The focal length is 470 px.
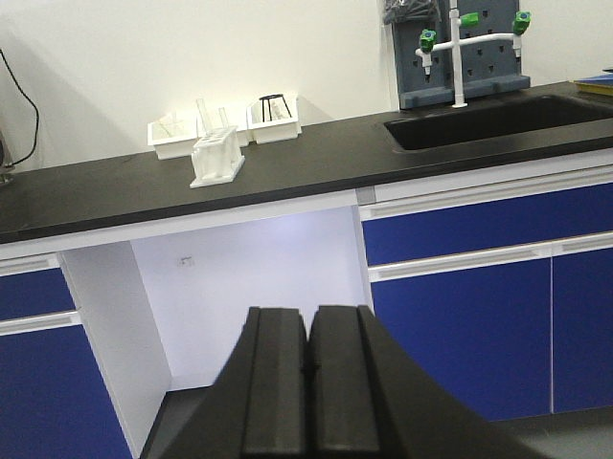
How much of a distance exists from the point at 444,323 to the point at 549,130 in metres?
0.483

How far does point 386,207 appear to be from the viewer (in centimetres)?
98.9

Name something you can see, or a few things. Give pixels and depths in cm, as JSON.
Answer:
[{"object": "tubes", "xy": [204, 117], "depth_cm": 151.5}]

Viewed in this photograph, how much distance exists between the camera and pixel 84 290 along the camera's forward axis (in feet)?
3.693

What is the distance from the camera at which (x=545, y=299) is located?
1.046 metres

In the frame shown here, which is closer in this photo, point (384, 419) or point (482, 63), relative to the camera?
point (384, 419)

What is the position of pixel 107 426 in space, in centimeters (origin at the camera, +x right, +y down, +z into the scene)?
(-51.1, 54.3, 120.9)

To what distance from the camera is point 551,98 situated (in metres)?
1.400

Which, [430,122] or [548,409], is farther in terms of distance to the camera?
[430,122]

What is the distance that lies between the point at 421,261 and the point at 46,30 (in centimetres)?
142.1

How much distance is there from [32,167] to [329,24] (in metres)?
1.181

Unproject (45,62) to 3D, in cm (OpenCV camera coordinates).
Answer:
(-88.6, -51.1, 159.8)

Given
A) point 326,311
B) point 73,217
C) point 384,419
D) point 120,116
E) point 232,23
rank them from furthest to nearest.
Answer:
point 120,116 > point 232,23 > point 73,217 > point 326,311 > point 384,419

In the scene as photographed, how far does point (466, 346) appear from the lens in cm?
109.2

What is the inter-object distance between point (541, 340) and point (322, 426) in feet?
3.797

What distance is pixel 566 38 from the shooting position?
158.1cm

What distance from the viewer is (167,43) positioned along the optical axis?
157.5cm

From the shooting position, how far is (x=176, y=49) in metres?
1.581
